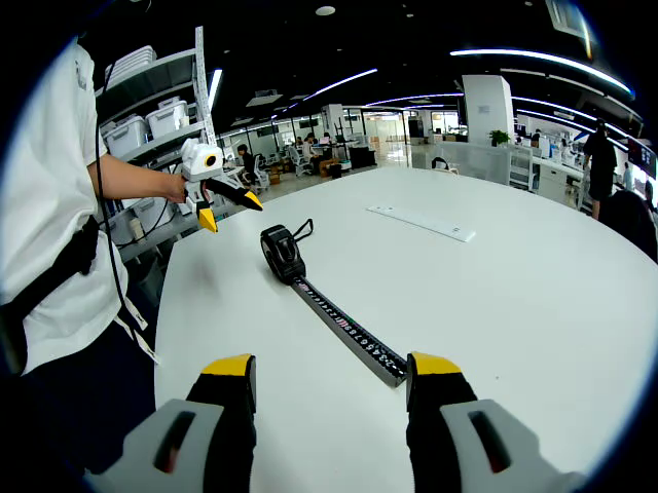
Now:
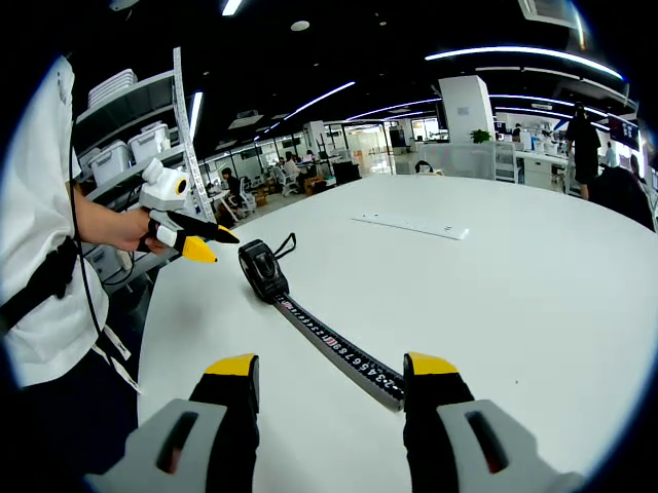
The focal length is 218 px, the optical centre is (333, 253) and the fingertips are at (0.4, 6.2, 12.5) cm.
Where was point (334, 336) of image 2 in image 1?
[346, 318]
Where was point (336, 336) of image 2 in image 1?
[347, 318]
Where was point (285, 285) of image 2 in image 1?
[303, 268]
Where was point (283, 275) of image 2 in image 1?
[301, 259]
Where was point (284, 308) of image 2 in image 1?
[301, 290]
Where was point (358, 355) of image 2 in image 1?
[365, 337]
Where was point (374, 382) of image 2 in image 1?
[377, 361]
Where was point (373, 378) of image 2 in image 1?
[377, 357]
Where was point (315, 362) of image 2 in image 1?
[326, 340]
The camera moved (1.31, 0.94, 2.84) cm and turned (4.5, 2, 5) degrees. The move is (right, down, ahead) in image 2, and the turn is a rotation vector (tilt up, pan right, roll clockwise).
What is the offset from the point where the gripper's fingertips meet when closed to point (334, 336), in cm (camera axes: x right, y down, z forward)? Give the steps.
In image 1: (346, 318)
Lens distortion: small
Corrected for the turn = (346, 318) rotated by (-4.5, -2, -5) degrees = (345, 336)
Disparity in x = 345 - 334 = 11 px
Pixels from centre = 345 - 333 = 12 px
Depth = (focal length · move right - pixels from centre · move ahead) / disparity = (218 · 1.31 - 12 · 2.84) / 11 = (285.58 - 34.08) / 11 = 251.5 / 11 = 22.9 cm
Right of the camera ≈ 0.2 cm
Down from the camera ≈ 9.2 cm
From the fingertips = (right, down, depth) - fingertips = (0.2, 9.2, 22.9) - (0.4, 6.2, 12.5) = (-0.2, 3.0, 10.4) cm
Between the fingers? no
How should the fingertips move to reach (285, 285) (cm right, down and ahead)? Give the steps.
In image 1: (303, 268)
Lens distortion: too large to triangulate
Depth by eye ≈ 31.3 cm
Right of the camera ≈ -7.1 cm
Down from the camera ≈ 4.6 cm
From the fingertips = (right, down, depth) - fingertips = (-7.1, 4.6, 31.3) - (0.4, 6.2, 12.5) = (-7.5, -1.6, 18.8) cm
Between the fingers? no
